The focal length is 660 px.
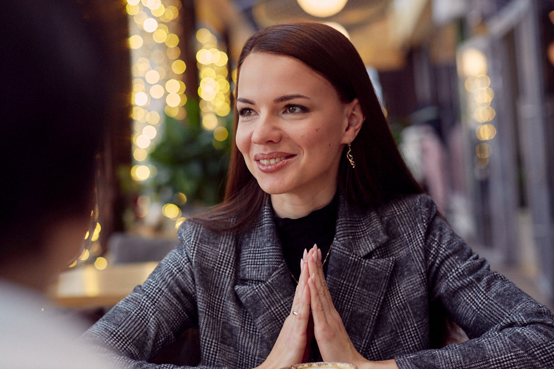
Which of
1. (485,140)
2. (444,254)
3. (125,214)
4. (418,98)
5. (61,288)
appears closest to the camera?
(444,254)

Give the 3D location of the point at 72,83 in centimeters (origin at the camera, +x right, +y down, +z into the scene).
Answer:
(-14, -7, 44)

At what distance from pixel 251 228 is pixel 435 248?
43 cm

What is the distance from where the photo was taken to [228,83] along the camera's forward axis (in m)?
9.45

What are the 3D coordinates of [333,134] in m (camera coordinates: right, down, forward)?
(0.13, -0.12, 1.59)

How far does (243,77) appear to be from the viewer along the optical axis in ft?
5.10

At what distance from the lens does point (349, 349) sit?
4.17 feet

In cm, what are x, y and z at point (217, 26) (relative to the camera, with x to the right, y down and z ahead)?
(-98, -260, 1096)

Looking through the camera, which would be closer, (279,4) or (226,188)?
(226,188)

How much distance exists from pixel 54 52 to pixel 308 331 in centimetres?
95

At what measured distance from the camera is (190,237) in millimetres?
1561

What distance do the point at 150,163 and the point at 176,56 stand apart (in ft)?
9.89

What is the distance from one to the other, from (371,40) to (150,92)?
367 inches

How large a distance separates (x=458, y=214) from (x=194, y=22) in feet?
16.5

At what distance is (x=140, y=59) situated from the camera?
6.14 m

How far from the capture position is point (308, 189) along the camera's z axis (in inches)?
63.8

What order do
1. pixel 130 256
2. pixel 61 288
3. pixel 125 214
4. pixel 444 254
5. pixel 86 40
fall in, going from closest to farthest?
pixel 86 40, pixel 444 254, pixel 61 288, pixel 130 256, pixel 125 214

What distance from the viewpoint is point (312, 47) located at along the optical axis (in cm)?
152

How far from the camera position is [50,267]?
17.8 inches

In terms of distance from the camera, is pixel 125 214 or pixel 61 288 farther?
pixel 125 214

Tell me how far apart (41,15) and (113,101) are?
91 mm

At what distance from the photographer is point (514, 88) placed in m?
7.33

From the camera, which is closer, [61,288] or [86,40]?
[86,40]
